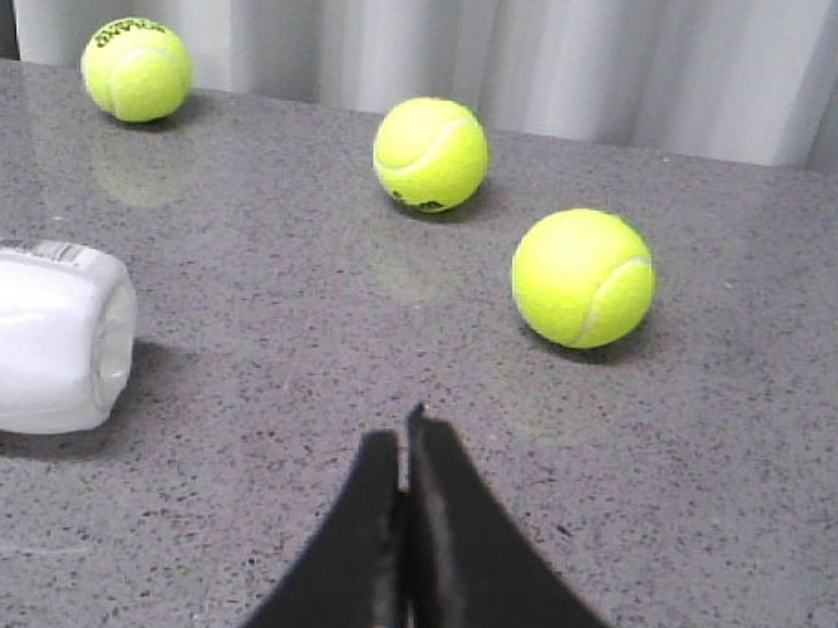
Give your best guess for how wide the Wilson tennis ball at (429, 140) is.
I'd say 6.6 centimeters.

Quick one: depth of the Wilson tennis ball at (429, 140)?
Approximately 50.3 centimeters.

